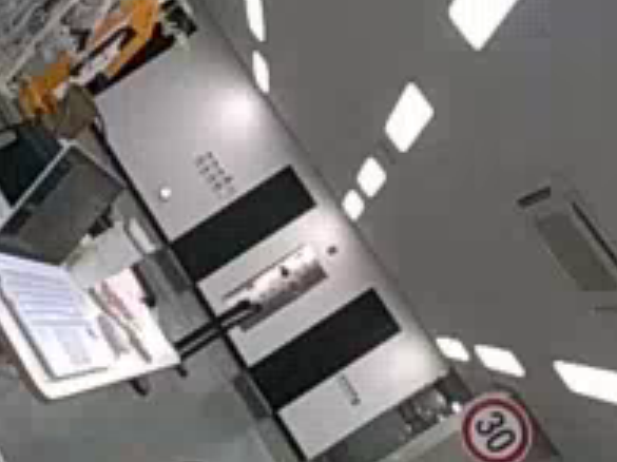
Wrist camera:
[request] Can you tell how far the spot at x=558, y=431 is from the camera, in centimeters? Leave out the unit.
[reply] 731.0
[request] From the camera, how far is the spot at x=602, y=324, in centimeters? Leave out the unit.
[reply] 481.1
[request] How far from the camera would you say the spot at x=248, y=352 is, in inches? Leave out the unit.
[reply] 381.1
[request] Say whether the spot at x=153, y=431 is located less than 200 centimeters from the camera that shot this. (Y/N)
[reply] N
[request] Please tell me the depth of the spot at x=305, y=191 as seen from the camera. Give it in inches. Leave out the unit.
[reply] 372.9
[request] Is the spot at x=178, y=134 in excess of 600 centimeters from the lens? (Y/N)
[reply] Y
